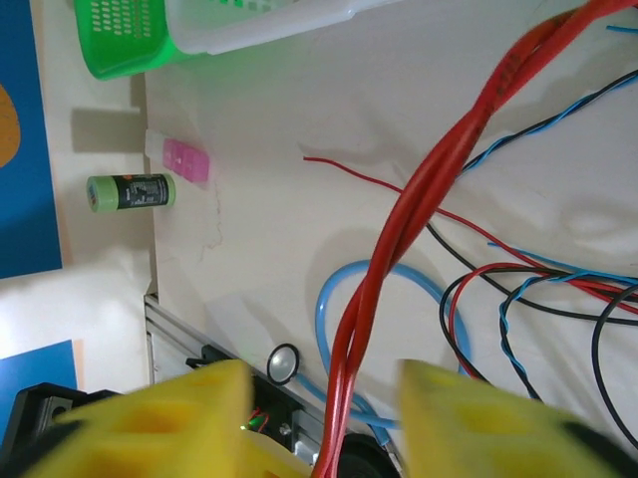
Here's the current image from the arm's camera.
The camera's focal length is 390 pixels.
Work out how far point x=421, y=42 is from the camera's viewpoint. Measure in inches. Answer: ~11.3 in
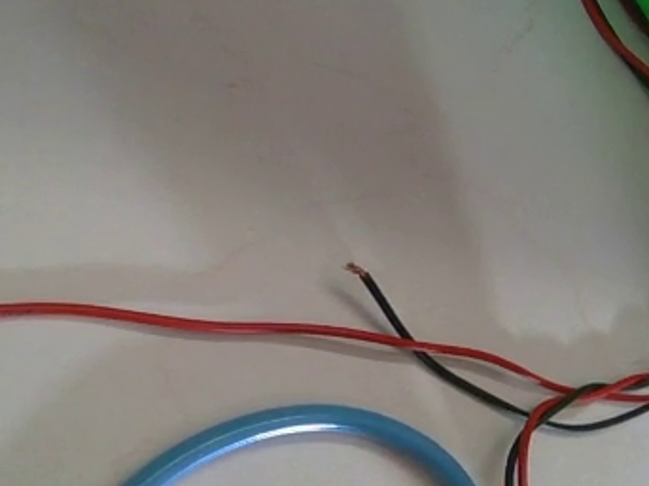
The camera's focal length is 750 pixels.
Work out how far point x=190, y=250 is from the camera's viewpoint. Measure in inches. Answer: ~8.6 in
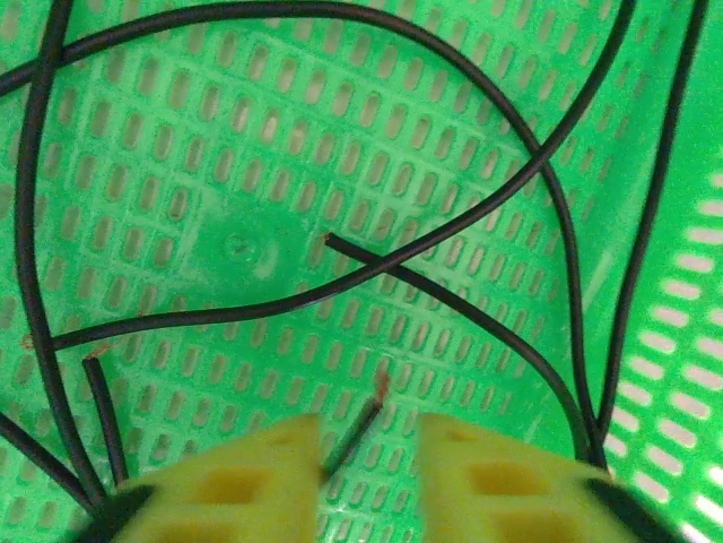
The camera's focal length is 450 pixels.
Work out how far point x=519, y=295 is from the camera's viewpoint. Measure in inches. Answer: ~4.7 in
